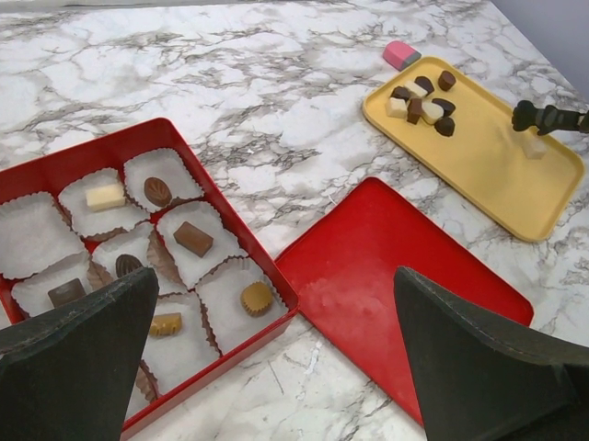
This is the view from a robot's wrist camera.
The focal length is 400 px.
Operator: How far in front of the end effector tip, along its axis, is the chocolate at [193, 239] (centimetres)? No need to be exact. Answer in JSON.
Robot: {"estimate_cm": 16}
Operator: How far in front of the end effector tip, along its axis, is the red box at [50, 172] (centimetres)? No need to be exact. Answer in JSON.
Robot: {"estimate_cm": 21}
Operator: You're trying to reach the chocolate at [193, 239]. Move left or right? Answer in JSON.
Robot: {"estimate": "left"}
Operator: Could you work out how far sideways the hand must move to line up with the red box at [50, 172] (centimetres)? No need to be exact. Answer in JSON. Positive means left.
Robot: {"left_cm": 23}
